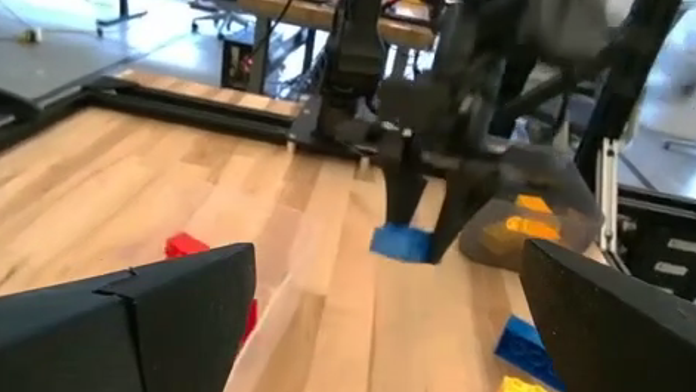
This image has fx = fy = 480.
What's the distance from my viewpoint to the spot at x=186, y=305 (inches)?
3.0 in.
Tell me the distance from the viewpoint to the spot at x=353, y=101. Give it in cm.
66.7 cm.
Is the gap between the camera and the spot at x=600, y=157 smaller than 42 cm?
No.
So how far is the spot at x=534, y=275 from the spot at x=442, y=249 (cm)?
26.8 cm.
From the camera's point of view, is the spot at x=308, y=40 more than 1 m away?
Yes.
